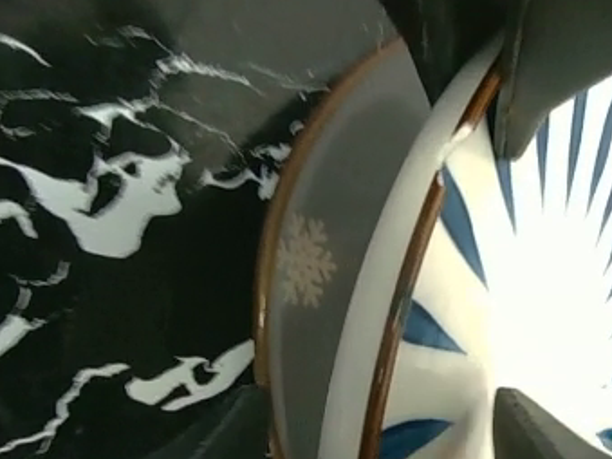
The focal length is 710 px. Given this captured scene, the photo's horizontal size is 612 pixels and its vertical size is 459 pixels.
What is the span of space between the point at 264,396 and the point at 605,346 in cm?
13.4

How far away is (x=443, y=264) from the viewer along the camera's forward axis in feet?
0.41

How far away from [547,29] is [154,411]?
147 millimetres

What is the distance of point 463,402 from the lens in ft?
0.47

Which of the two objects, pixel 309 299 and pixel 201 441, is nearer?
pixel 201 441

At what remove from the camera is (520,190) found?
15.3 centimetres

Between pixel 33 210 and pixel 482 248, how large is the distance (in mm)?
116

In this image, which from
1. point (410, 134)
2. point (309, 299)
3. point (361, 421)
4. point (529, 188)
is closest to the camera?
point (361, 421)

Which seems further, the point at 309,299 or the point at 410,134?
the point at 410,134

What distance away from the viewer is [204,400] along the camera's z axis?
20.4 cm

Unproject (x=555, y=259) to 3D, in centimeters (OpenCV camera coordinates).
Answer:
(6.5, 0.8, 17.8)

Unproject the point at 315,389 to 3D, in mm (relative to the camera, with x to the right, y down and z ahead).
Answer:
(2, 43, 187)

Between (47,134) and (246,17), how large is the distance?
71 millimetres

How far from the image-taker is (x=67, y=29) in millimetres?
202

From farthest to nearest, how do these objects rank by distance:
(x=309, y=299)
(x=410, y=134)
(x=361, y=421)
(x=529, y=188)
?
1. (x=410, y=134)
2. (x=309, y=299)
3. (x=529, y=188)
4. (x=361, y=421)

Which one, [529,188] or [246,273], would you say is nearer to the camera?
[529,188]

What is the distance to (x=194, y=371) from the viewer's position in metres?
0.20

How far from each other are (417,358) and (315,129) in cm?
8.8

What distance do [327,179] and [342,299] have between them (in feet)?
0.11

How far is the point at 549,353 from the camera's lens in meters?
0.18

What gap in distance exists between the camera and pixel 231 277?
0.21m

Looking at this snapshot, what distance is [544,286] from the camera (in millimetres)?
175

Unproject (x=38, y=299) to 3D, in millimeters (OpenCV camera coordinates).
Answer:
(-68, 18, 188)
